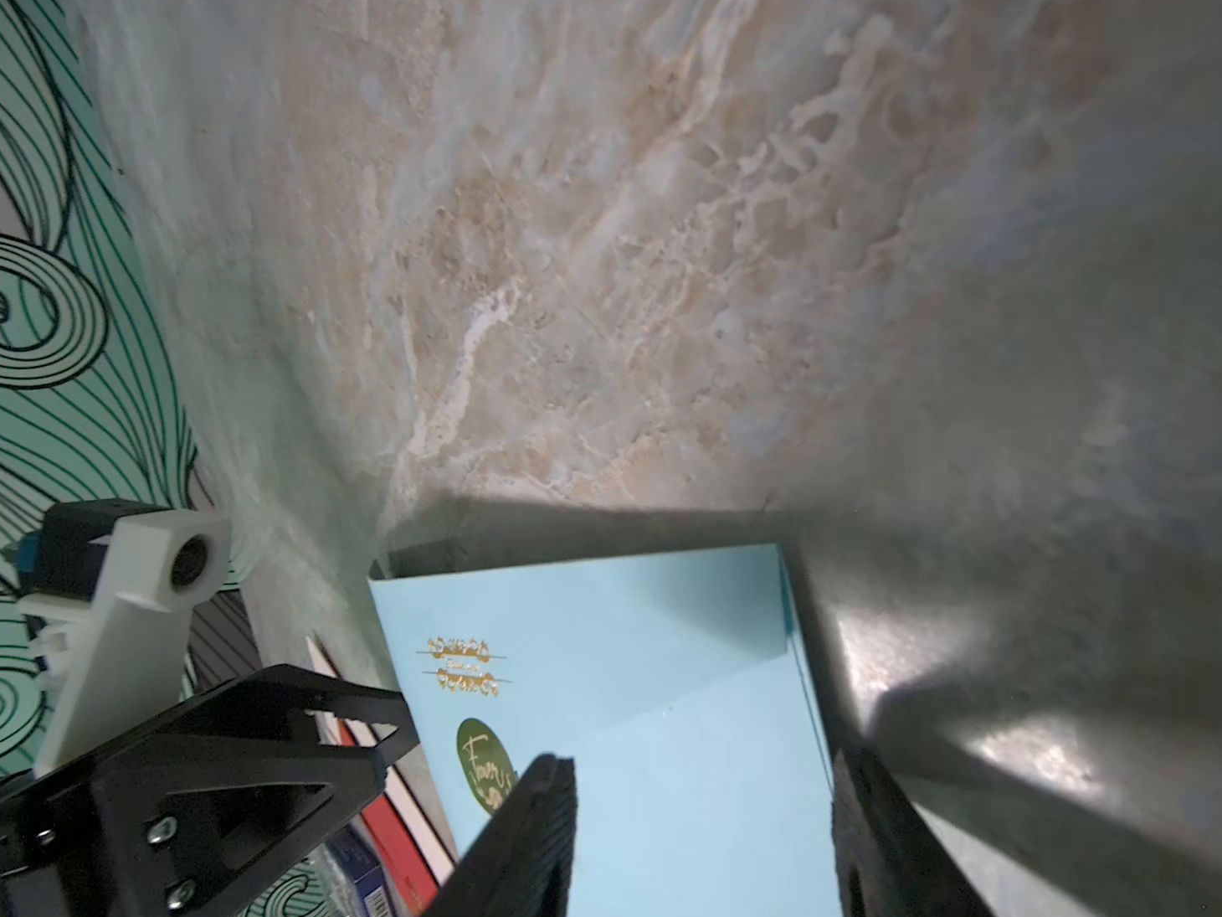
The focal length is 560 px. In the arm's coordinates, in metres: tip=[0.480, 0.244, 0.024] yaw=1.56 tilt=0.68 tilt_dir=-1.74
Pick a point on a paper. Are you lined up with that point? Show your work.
Paper: at (656, 660)
Going straight down, the gripper lands at: (750, 719)
Gap right in the picture ~ -0.024 m
Gap up in the picture ~ 0.002 m
Picture right, in the arm's axes = (cos(yaw), sin(yaw)) = (cos(1.56), sin(1.56)) = (0.011, 1.000)
Picture up, in the arm's axes = (-sin(yaw), cos(yaw)) = (-1.000, 0.011)
Move = gap right * picture right + gap up * picture up = -0.024 * (0.011, 1.000) + 0.002 * (-1.000, 0.011) = (-0.002, -0.024) m
Target = tip + move = (0.480, 0.244) + (-0.002, -0.024) = (0.478, 0.220) m
Length of the move = sqrt((-0.002)**2 + (-0.024)**2) = 0.024 m
Lined up (within 0.02 m)? 0.024 >= 0.02, so no
